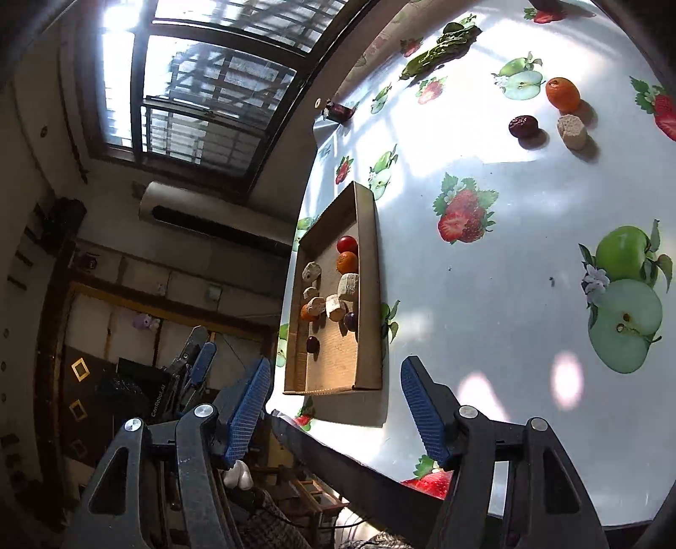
distance from camera to point (186, 311) in mm?
Answer:
1872 millimeters
Depth to point (438, 357), please. Give it in mm.
Answer:
205 millimeters
depth of point (264, 182) relative to point (459, 174), how much more
Give it in mm.
Answer:
1606 millimeters
What's the distance from my viewpoint to point (406, 483) in mm?
Answer:
182 millimeters
Has point (340, 249) got more than 700 millimeters of space between it and the camera? Yes or no?
Answer:
No
Estimate how far from the lens point (222, 377) is. Give it in mm.
Answer:
2026 millimeters
